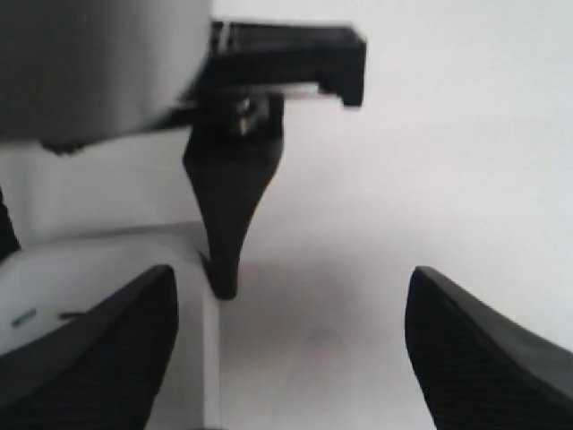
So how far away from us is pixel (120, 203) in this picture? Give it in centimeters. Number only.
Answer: 18.1
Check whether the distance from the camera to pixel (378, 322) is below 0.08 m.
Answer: nope
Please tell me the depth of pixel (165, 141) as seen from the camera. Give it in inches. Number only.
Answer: 7.6
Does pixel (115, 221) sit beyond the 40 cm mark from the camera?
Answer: nope
